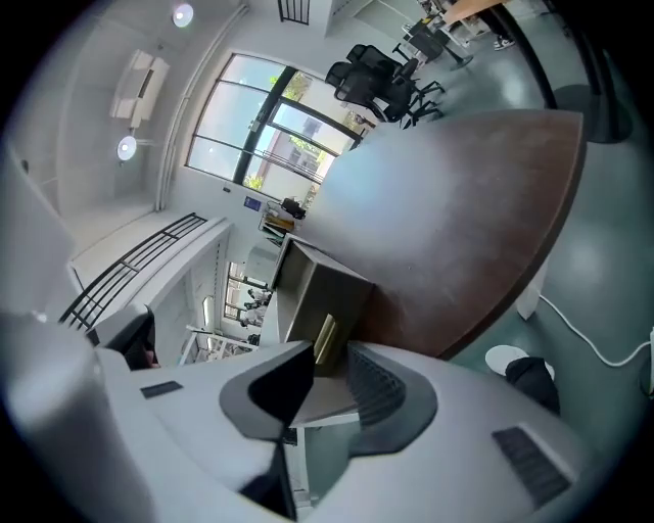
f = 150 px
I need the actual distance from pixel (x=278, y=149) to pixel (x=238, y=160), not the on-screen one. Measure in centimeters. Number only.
114.9

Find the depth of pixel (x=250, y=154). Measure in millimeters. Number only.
3394

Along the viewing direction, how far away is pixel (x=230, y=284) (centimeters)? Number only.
531.1

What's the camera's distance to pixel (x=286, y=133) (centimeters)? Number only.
329.2

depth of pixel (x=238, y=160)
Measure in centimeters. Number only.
339.7

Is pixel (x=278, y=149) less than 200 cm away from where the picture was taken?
No.

